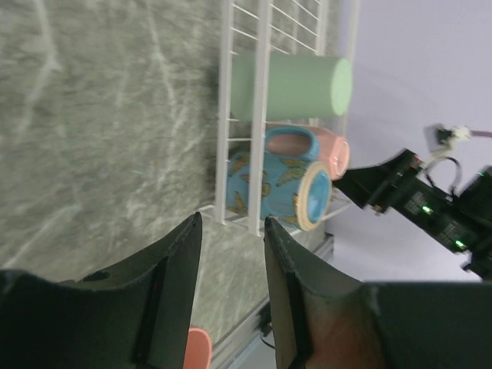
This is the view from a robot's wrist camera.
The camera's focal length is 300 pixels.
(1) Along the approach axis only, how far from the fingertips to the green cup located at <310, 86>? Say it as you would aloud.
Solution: eight inches
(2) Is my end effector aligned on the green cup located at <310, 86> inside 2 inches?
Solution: nope
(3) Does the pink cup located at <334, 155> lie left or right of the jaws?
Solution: right
